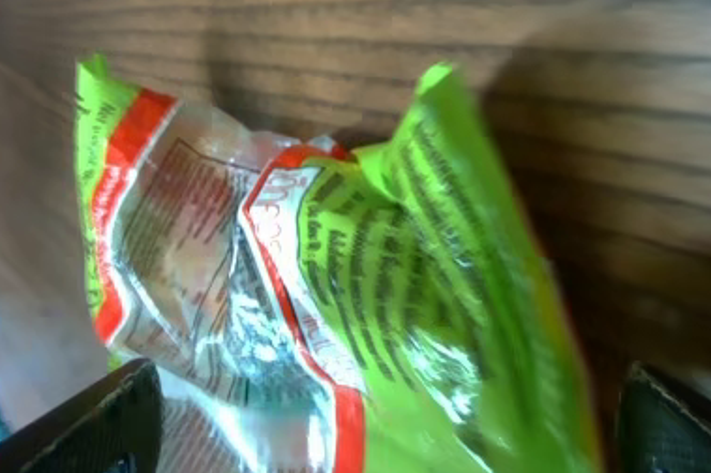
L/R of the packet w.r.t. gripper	Left
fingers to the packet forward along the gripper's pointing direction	17 mm
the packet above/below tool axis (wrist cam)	Up by 10 mm
